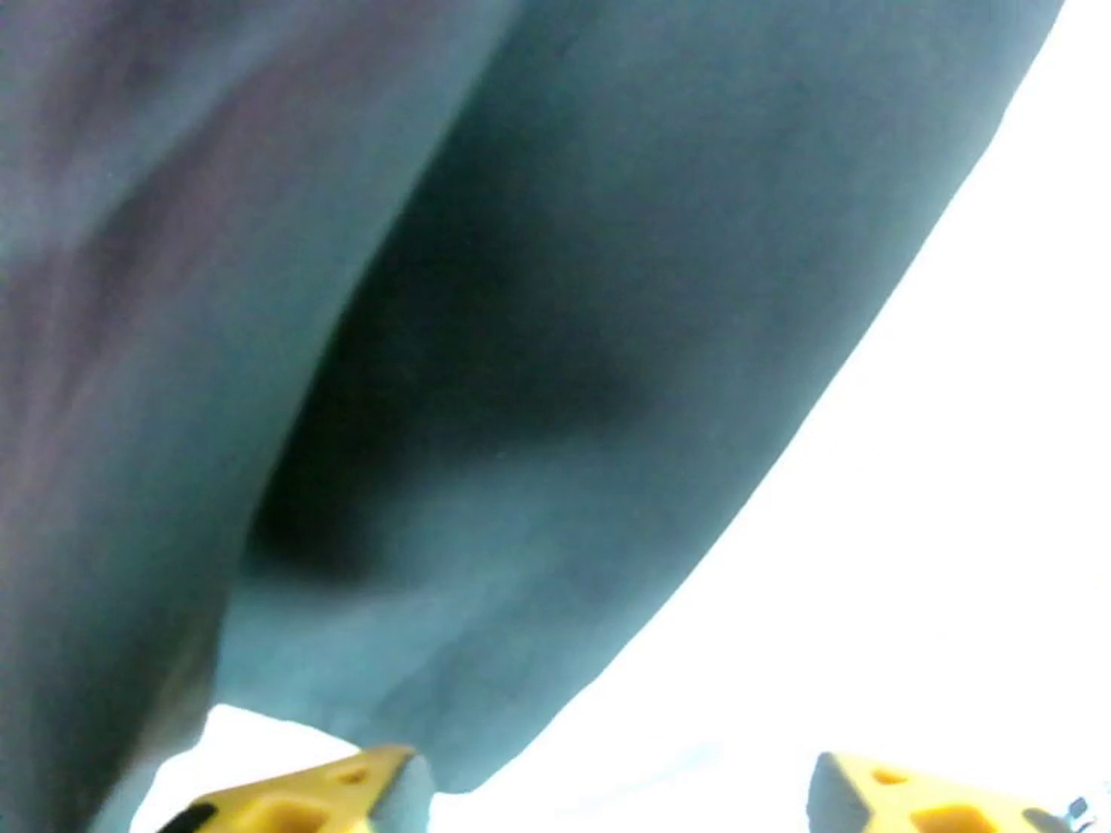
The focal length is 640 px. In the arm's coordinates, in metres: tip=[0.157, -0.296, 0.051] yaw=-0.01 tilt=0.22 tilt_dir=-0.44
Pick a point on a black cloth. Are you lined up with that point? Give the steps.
Black cloth: at (421, 320)
Where the gripper would land: (580, 602)
Offset right in the picture ≈ -0.024 m
Offset up in the picture ≈ 0.060 m
Picture right, in the arm's axes = (cos(yaw), sin(yaw)) = (cos(-0.01), sin(-0.01)) = (1.000, -0.010)
Picture up, in the arm's axes = (-sin(yaw), cos(yaw)) = (0.010, 1.000)
Move = offset right × picture right + offset up × picture up = -0.024 × (1.000, -0.010) + 0.060 × (0.010, 1.000) = (-0.023, 0.060) m
Goal = tip + move = (0.157, -0.296) + (-0.023, 0.060) = (0.134, -0.236) m
Length of the move = √((-0.023)² + 0.060²) = 0.064 m
Lined up (within 0.02 m)? 0.064 ≥ 0.02, so no
